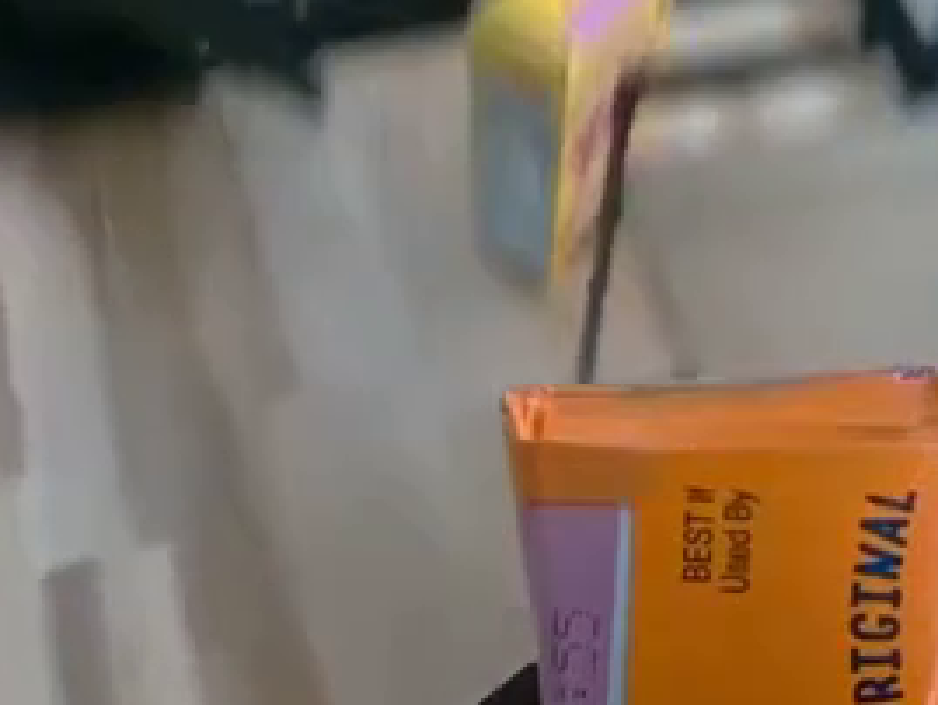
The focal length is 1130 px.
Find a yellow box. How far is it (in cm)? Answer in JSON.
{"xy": [570, 15], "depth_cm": 36.7}
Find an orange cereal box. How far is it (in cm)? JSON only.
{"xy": [758, 521], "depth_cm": 8.1}
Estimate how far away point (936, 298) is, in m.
0.311
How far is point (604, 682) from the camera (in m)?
0.082
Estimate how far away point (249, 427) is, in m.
0.433
